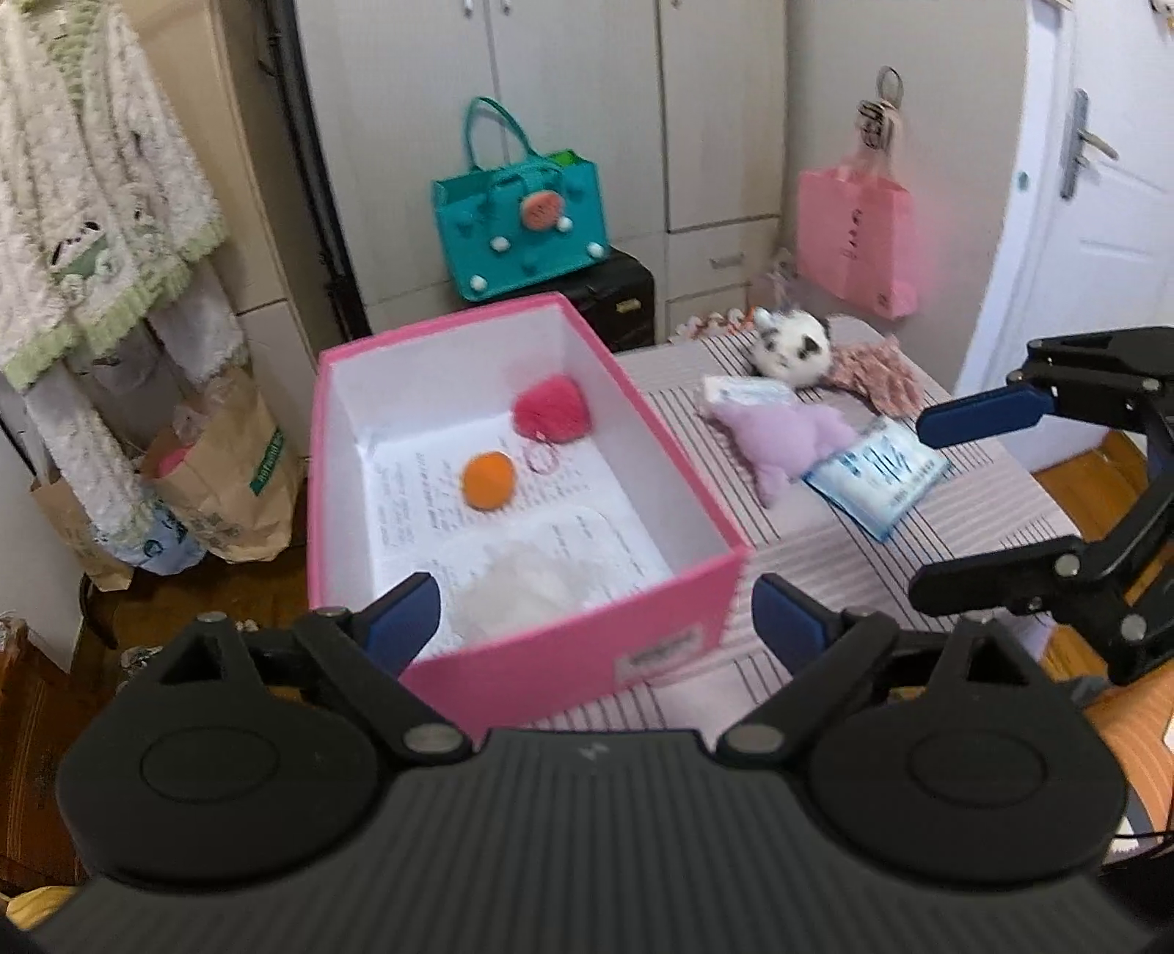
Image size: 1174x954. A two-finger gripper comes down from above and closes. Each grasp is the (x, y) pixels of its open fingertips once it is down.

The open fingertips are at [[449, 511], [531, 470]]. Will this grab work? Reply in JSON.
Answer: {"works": true}

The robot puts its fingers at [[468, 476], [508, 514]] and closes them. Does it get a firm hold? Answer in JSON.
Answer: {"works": false, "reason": "blocked"}

